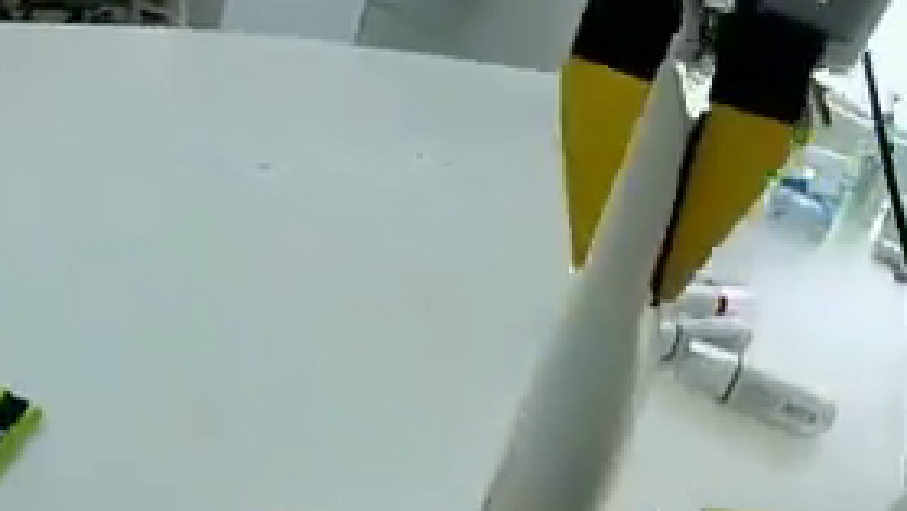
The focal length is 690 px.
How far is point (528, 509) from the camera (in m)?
0.159
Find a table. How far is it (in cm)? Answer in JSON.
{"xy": [225, 203], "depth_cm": 52.0}
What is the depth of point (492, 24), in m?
3.368
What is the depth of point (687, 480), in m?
0.364
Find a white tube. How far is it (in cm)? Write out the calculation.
Location: (560, 424)
Edges: (543, 356), (638, 392)
Apparent size = √((638 - 543)² + (392 - 356)²) = 102 px
True size ≈ 2.4 cm
Depth = focal length × true size / apparent size = 690 × 2.4 / 102 = 16.2 cm
